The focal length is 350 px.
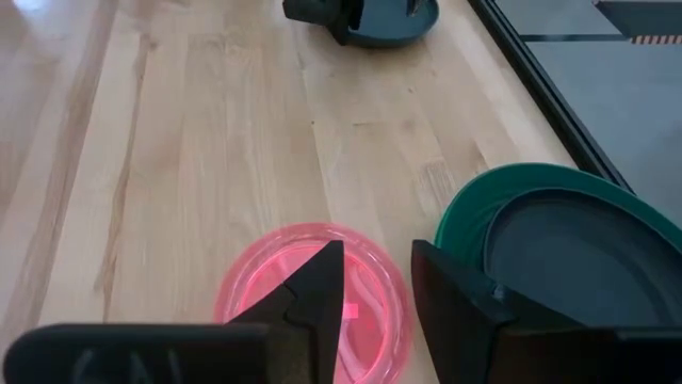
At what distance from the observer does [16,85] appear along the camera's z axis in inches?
14.70

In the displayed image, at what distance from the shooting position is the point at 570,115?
1.375ft

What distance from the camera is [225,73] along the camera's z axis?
0.418 metres

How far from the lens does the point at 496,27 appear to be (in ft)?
1.682

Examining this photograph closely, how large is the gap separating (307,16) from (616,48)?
2.639 m

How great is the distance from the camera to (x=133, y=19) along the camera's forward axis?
455 mm

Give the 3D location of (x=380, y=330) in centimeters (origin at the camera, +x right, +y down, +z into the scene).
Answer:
(3.0, 10.9, 27.4)

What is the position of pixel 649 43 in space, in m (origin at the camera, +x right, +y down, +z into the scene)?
(2.007, -0.985, 2.233)

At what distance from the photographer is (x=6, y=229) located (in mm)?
289

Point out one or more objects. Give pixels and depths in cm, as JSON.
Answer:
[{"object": "small translucent pink plate", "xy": [369, 288], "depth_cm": 29.1}]

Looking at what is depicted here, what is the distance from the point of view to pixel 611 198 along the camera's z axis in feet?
1.054

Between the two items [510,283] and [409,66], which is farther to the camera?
[409,66]

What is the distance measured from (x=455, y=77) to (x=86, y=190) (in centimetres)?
44.3

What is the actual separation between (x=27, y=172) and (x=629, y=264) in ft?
1.773

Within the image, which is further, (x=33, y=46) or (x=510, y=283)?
(x=33, y=46)

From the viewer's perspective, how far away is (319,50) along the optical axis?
1.514 ft

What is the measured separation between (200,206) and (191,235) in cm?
3.0
